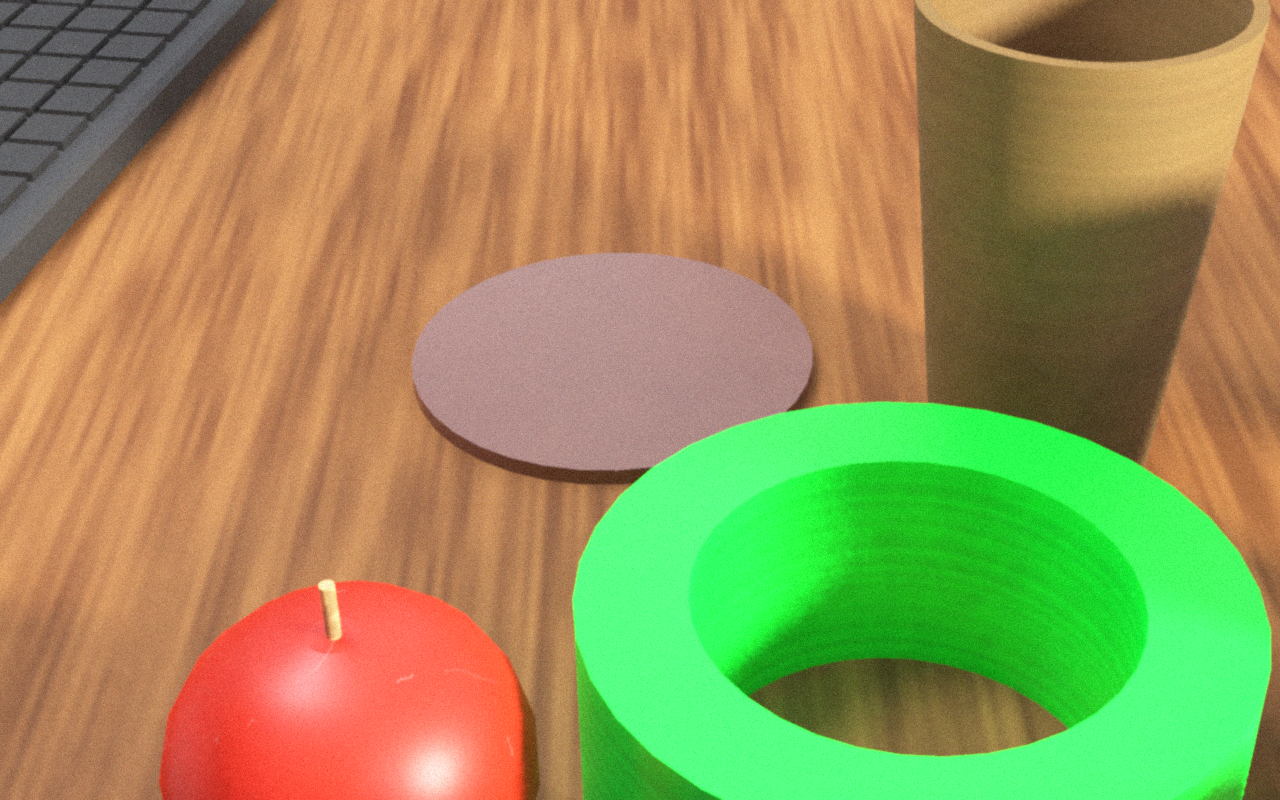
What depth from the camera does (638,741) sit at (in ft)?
0.961

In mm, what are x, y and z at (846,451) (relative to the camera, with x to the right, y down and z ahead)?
(38, 10, 354)

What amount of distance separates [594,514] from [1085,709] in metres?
0.117

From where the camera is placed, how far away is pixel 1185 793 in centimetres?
28.2

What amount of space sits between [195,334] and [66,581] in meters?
0.098

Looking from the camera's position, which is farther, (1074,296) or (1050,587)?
(1074,296)

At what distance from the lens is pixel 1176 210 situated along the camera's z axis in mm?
367

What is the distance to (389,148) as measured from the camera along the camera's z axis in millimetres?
568

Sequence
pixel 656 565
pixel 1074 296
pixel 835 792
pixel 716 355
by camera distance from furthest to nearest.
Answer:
pixel 716 355 → pixel 1074 296 → pixel 656 565 → pixel 835 792

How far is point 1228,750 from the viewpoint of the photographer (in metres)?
0.289

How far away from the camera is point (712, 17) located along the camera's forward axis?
64.4cm

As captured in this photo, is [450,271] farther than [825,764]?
Yes

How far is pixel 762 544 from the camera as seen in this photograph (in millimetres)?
352

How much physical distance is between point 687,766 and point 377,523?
147 mm

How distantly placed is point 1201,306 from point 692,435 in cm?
14.3

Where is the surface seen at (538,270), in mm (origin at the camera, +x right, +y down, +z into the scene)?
(-26, -34, 499)

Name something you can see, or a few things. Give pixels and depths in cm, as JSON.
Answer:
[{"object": "coaster", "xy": [606, 364], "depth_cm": 46.1}, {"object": "cup", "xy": [1072, 198], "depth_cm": 36.1}]

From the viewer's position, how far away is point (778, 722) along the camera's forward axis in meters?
0.295
